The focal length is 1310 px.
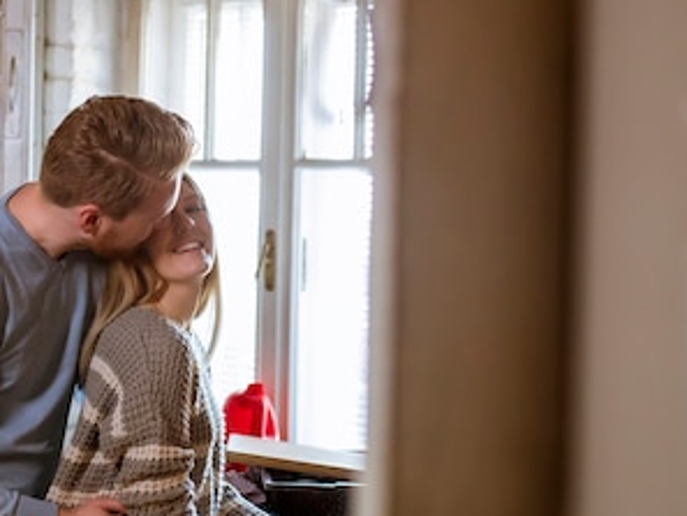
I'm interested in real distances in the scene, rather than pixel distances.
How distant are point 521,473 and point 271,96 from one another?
3.74 metres

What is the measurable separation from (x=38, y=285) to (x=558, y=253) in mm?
1903

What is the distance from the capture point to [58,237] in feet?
7.00

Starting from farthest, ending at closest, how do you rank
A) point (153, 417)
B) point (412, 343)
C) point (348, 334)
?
point (348, 334)
point (153, 417)
point (412, 343)

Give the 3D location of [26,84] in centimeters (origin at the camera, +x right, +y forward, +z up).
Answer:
(-94, 382, 52)

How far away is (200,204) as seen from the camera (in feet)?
7.21

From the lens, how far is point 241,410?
3768mm

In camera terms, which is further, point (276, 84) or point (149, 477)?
point (276, 84)

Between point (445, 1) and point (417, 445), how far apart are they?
10 cm

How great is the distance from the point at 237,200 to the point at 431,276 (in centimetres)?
378

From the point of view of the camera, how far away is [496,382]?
31 centimetres

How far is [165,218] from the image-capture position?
2.13m

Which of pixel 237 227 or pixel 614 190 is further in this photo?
pixel 237 227

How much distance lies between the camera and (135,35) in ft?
13.7

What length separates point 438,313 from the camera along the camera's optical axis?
297 mm

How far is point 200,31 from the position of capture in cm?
412

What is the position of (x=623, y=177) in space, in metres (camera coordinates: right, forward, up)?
(0.06, 0.30, 0.02)

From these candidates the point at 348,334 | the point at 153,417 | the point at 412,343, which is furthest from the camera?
the point at 348,334

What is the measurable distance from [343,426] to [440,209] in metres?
3.67

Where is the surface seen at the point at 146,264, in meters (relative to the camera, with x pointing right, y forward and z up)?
(-0.32, 2.11, -0.01)

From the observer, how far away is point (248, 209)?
13.3ft

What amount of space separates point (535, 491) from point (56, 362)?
6.49 ft

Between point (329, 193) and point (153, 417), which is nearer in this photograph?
point (153, 417)
